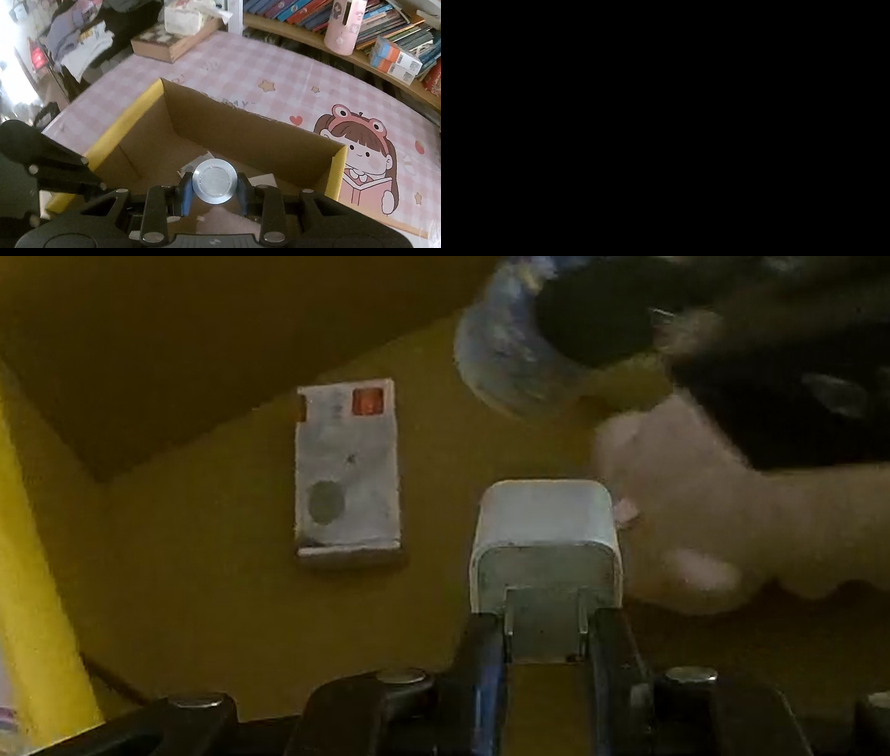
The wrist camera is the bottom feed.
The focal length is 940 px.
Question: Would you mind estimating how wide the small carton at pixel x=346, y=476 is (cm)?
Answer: About 3.2 cm, judging by the image.

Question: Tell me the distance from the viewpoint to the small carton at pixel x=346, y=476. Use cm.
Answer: It's about 26.7 cm away.

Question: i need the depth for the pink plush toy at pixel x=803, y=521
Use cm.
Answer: Roughly 21.6 cm.

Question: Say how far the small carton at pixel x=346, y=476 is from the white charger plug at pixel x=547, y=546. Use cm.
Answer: I'd say 14.2 cm.

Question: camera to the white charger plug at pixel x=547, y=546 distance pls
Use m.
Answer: Close to 0.138 m.

